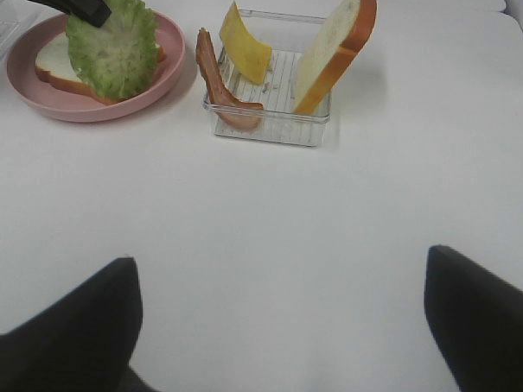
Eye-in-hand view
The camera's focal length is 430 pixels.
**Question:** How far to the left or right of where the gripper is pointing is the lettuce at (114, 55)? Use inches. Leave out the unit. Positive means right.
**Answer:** -6.6

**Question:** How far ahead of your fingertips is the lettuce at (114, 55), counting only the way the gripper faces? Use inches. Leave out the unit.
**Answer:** 15.3

